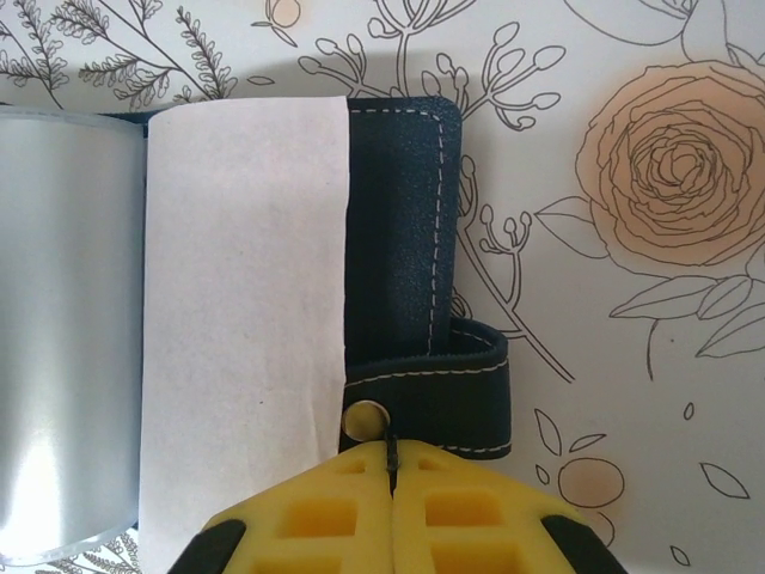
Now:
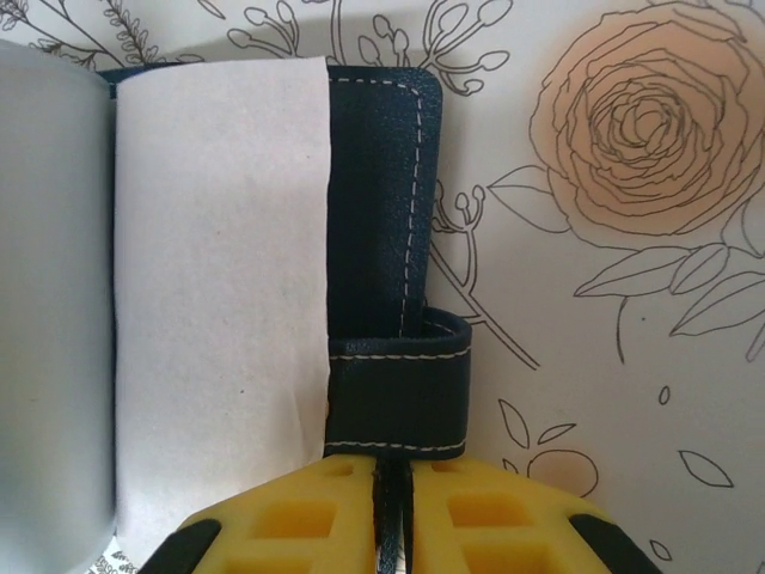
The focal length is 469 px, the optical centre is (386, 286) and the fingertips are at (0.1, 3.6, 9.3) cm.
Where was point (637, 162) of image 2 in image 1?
[672, 198]
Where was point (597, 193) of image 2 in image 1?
[634, 224]
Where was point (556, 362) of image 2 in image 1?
[590, 377]
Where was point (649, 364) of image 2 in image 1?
[676, 381]
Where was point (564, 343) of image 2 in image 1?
[598, 359]
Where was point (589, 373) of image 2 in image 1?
[620, 388]
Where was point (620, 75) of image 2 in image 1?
[660, 121]
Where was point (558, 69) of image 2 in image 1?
[604, 113]
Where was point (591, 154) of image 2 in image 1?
[630, 190]
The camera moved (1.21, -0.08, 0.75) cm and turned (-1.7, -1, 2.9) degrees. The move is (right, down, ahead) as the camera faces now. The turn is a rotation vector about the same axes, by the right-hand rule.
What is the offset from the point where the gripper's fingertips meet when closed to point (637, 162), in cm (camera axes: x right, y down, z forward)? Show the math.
Same point in image 1: (672, 198)
Lens distortion: small
Corrected for the turn = (672, 198) rotated by (1.7, 1, -2.9) degrees = (680, 168)
Parallax in x = 680 - 637 = 43 px
Pixels from centre = 680 - 386 = 294 px
Depth = (focal length * move right - pixels from centre * move ahead) / parallax = (469 * 1.21 - 294 * 0.75) / 43 = (567.49 - 220.5) / 43 = 346.99 / 43 = 8.1 cm
Right of the camera = (x - centre x) * depth / focal length = (637 - 386) * 8.1 / 469 = 4.3 cm
Down from the camera = (y - centre y) * depth / focal length = (162 - 286) * 8.1 / 469 = -2.1 cm
From the fingertips = (right, down, depth) - fingertips = (4.3, -2.1, 8.1) - (0.1, 3.6, 9.3) = (4.2, -5.7, -1.2) cm
Would the fingertips close on that exact spot? no
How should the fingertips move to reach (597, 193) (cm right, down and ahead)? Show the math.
Same point in image 1: (634, 224)
Lens distortion: small
Corrected for the turn = (634, 224) rotated by (1.7, 1, -2.9) degrees = (642, 196)
Parallax in x = 642 - 597 = 45 px
Pixels from centre = 642 - 386 = 256 px
Depth = (focal length * move right - pixels from centre * move ahead) / parallax = (469 * 1.21 - 256 * 0.75) / 45 = (567.49 - 192) / 45 = 375.49 / 45 = 8.3 cm
Right of the camera = (x - centre x) * depth / focal length = (597 - 386) * 8.3 / 469 = 3.7 cm
Down from the camera = (y - centre y) * depth / focal length = (193 - 286) * 8.3 / 469 = -1.6 cm
From the fingertips = (right, down, depth) - fingertips = (3.7, -1.6, 8.3) - (0.1, 3.6, 9.3) = (3.6, -5.2, -1.0) cm
Would the fingertips close on that exact spot? no
